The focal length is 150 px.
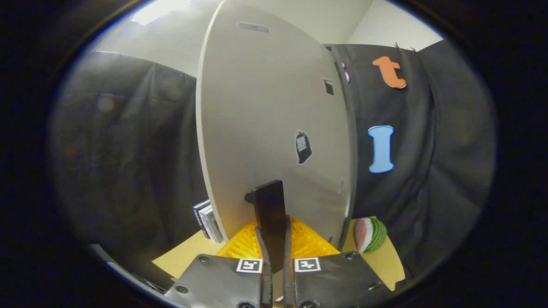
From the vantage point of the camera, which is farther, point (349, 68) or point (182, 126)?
point (182, 126)

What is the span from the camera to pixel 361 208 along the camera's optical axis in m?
0.79

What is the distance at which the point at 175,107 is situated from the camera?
87.6 centimetres

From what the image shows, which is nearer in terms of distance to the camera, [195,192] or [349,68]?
[349,68]

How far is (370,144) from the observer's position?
0.72m

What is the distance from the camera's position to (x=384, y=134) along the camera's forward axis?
0.67m

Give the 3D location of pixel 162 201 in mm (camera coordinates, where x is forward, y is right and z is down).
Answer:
(750, -736, 347)

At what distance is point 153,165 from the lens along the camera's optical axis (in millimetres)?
736

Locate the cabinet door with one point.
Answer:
(264, 114)

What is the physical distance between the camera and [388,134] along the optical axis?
65.8 centimetres

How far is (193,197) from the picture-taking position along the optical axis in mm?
945

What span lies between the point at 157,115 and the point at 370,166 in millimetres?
1375

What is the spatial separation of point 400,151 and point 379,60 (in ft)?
2.09

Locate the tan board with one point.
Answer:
[181, 257]

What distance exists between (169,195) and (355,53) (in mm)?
1578

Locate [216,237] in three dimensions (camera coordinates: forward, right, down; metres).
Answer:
(0.637, -0.304, 0.491)

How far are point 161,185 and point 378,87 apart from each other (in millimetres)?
1483

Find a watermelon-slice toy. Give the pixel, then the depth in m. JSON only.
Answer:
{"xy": [369, 235], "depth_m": 0.497}

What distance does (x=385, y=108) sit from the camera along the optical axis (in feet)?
2.09

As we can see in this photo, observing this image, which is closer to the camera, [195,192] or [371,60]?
[371,60]
